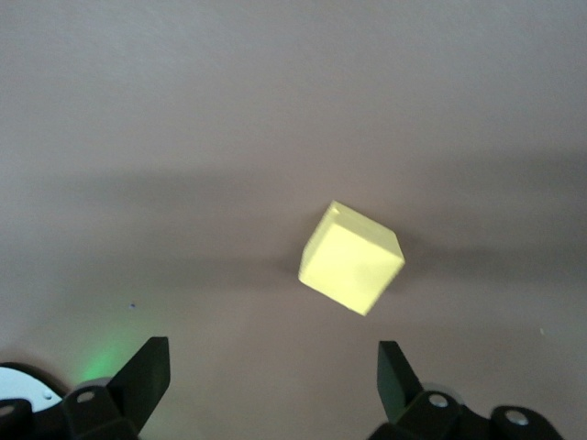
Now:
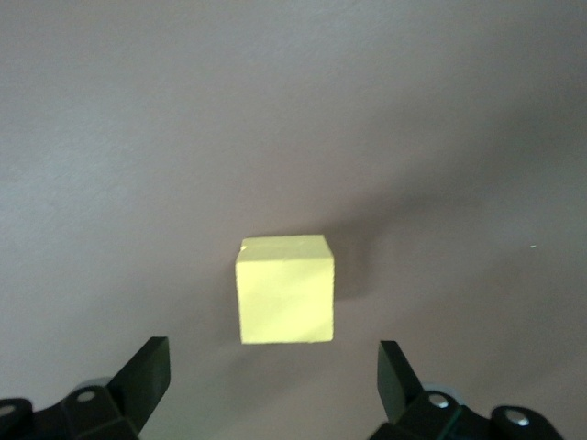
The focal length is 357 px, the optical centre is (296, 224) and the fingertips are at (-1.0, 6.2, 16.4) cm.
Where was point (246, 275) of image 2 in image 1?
[334, 235]
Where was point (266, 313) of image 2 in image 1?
[330, 269]
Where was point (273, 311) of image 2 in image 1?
[336, 271]
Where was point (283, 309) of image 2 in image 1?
[344, 274]
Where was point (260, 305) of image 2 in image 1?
[329, 262]
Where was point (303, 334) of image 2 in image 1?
[346, 299]
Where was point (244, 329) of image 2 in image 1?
[307, 271]
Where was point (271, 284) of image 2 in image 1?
[348, 252]
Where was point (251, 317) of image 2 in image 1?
[317, 266]
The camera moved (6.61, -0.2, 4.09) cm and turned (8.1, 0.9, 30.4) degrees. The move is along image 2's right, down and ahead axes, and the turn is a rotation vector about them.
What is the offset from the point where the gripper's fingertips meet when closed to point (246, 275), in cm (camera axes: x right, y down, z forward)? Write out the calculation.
Same point in image 1: (334, 235)
Lens distortion: small
With the camera's turn undone = (334, 235) rotated by (-8.1, -0.9, -30.4) degrees = (342, 264)
Disparity in x = 342 - 246 = 96 px
Pixels from centre = 342 - 296 = 46 px
Depth = (focal length × move right - pixels from centre × move ahead) / disparity = (357 × 6.61 - 46 × 4.09) / 96 = (2359.77 - 188.14) / 96 = 2171.63 / 96 = 22.6 cm
Right of the camera = (x - centre x) × depth / focal length = (246 - 296) × 22.6 / 357 = -3.2 cm
Down from the camera = (y - centre y) × depth / focal length = (275 - 224) × 22.6 / 357 = 3.2 cm
From the fingertips = (right, down, depth) - fingertips = (-3.2, 3.2, 22.6) - (-1.0, 6.2, 16.4) = (-2.2, -3.0, 6.2) cm
Between the fingers? no
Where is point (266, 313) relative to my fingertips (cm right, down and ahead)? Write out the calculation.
Same point in image 1: (330, 269)
Lens distortion: small
With the camera's turn undone = (330, 269) rotated by (-8.1, -0.9, -30.4) degrees = (357, 296)
Disparity in x = 357 - 266 = 91 px
Pixels from centre = 357 - 296 = 61 px
Depth = (focal length × move right - pixels from centre × move ahead) / disparity = (357 × 6.61 - 61 × 4.09) / 91 = (2359.77 - 249.49) / 91 = 2110.28 / 91 = 23.2 cm
Right of the camera = (x - centre x) × depth / focal length = (266 - 296) × 23.2 / 357 = -1.9 cm
Down from the camera = (y - centre y) × depth / focal length = (313 - 224) × 23.2 / 357 = 5.8 cm
From the fingertips = (right, down, depth) - fingertips = (-1.9, 5.8, 23.2) - (-1.0, 6.2, 16.4) = (-0.9, -0.4, 6.8) cm
Between the fingers? no
